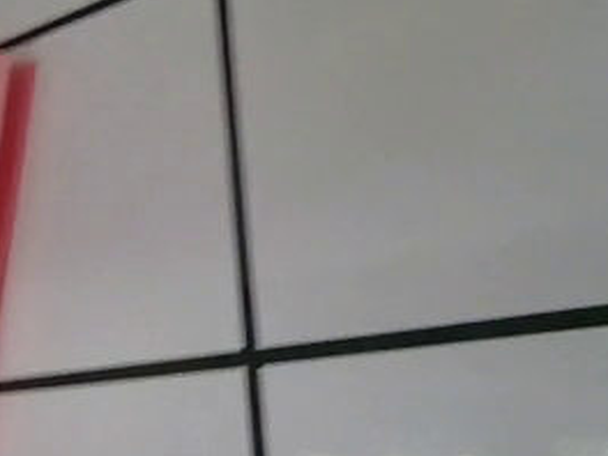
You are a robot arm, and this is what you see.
[request] Camera distance of the spot at pixel (139, 282)?
[reply] Its depth is about 222 mm.
[request] Which one is closer to the lens, the spot at pixel (517, 397) or the spot at pixel (38, 385), in this image?
[reply] The spot at pixel (517, 397), I think.
[request] the camera and the spot at pixel (26, 266) less than 370 mm apart? (Y/N)
[reply] Y
